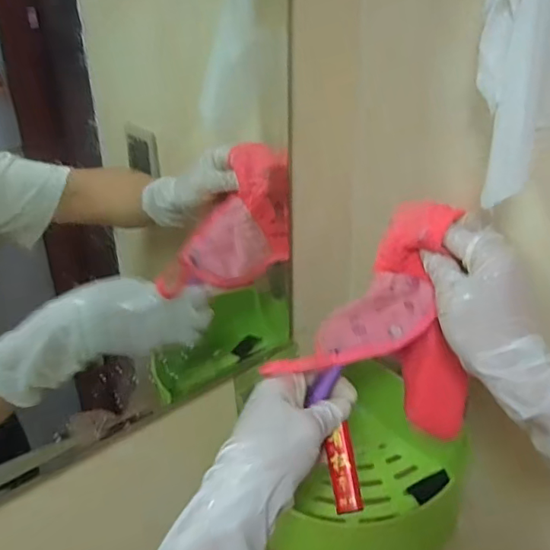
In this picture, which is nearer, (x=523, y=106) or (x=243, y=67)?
(x=523, y=106)

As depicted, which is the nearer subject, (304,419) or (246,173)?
(304,419)

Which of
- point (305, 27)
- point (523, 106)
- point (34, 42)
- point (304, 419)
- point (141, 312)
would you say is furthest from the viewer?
point (34, 42)

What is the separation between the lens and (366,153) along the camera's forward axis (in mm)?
453

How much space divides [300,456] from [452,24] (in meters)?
0.327

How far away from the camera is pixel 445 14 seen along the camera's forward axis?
388 millimetres

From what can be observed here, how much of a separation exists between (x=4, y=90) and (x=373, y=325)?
136.0 cm

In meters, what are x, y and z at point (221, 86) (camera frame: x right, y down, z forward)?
(-0.054, -0.191, 0.527)

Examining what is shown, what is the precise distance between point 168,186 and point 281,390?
1.051ft

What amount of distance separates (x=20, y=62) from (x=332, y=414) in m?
1.379

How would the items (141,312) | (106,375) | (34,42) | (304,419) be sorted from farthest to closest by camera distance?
(34,42), (106,375), (141,312), (304,419)

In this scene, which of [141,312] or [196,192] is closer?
[141,312]

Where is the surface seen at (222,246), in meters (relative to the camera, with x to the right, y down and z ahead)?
(-0.052, -0.030, 0.532)

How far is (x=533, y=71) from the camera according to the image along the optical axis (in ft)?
1.007

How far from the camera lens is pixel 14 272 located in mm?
1559

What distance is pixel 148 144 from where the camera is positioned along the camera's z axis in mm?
795

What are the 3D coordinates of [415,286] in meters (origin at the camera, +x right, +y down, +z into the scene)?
(0.108, 0.008, 0.406)

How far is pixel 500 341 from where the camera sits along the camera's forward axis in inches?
13.02

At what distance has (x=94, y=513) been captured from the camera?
463mm

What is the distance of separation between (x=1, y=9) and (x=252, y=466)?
4.635 ft

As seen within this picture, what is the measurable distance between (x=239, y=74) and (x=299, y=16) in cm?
11.0

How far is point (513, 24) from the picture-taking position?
30.4 cm

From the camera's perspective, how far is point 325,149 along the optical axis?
45.6cm
